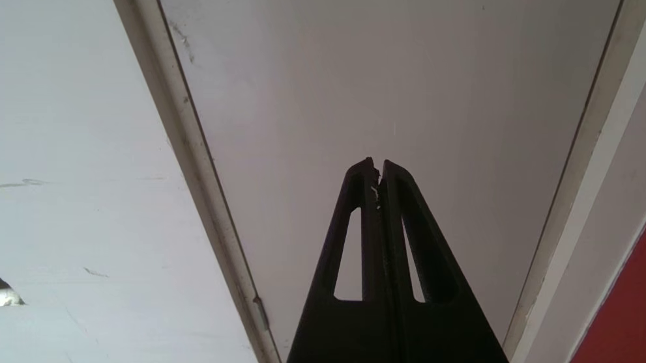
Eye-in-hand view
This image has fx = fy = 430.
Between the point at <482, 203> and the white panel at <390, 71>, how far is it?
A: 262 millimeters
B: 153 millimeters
A
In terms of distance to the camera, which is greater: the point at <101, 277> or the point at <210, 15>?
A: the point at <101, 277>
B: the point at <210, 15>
A
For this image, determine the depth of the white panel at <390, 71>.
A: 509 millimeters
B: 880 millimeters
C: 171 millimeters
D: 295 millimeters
A
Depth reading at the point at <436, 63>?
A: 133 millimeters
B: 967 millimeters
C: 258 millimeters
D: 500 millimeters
D
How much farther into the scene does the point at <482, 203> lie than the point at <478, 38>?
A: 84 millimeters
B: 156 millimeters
B
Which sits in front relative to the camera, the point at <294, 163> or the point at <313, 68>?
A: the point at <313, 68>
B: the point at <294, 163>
A
